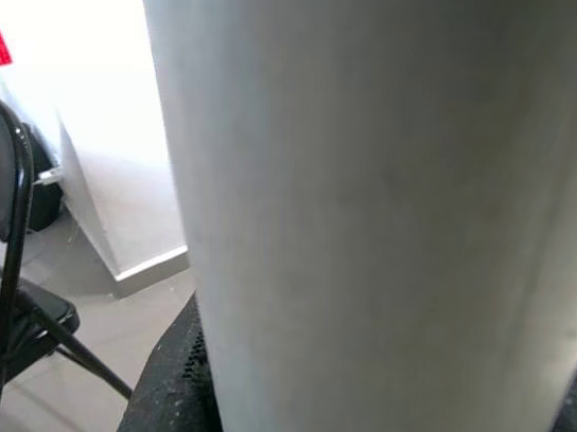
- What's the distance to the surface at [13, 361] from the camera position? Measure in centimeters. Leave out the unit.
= 76.3
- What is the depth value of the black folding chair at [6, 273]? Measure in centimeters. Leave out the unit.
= 64.7
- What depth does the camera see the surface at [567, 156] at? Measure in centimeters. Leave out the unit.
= 4.4
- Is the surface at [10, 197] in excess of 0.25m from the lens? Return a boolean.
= True
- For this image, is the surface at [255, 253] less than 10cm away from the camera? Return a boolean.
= True
